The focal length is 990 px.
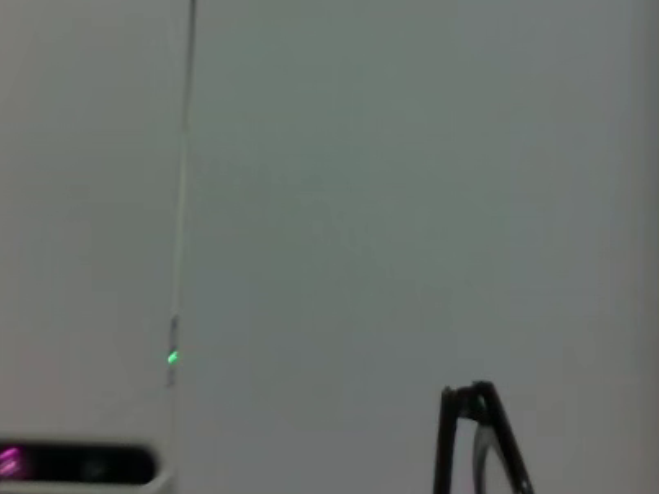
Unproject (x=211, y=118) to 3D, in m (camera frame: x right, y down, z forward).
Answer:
(-0.091, -0.099, 0.760)

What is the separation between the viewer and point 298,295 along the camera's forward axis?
762mm

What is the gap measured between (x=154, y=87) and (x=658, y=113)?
404mm

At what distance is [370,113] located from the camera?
77.9 cm

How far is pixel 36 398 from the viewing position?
72.1 cm

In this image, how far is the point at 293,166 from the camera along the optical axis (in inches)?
30.25

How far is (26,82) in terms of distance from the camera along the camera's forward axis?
739 millimetres

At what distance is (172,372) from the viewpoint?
74.1 centimetres

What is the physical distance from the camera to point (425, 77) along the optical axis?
2.580 feet

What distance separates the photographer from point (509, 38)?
2.610ft

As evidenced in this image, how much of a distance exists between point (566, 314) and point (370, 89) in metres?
0.238

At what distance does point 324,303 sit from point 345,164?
0.110 m

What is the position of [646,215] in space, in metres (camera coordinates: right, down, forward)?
(0.255, -0.026, 0.806)

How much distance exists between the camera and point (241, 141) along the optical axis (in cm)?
76.3

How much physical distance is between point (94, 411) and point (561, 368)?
0.361 metres

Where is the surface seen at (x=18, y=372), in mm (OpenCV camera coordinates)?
(-225, 90, 720)

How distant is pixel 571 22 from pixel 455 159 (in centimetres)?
14.8
